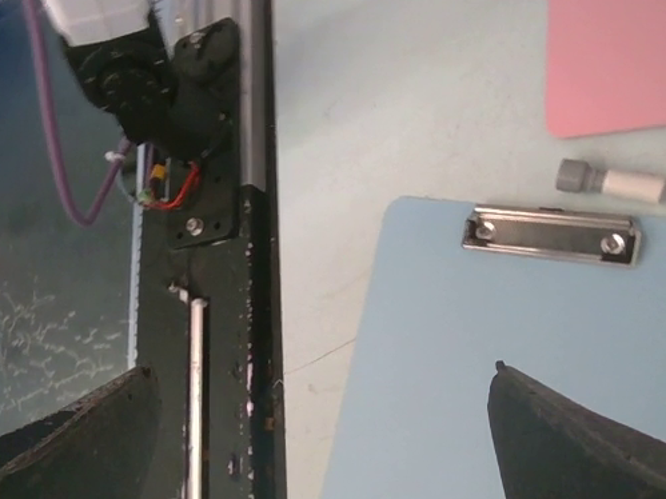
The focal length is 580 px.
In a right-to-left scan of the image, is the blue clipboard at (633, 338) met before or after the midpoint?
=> Before.
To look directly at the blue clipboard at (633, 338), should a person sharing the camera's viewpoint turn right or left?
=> Right.
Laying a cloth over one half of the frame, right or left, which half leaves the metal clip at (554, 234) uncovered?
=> Left.
